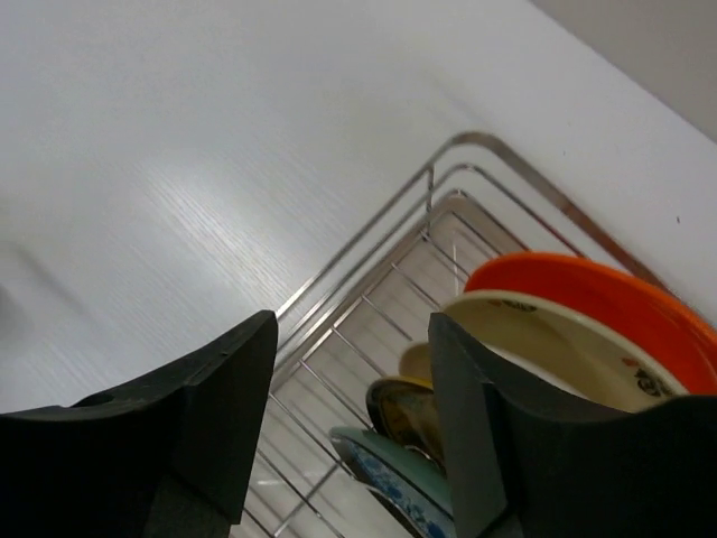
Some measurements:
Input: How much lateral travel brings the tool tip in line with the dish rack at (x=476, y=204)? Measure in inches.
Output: 3.5 in right
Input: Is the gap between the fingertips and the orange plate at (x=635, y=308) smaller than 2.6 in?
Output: No
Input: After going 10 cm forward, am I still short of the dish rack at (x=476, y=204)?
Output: Yes
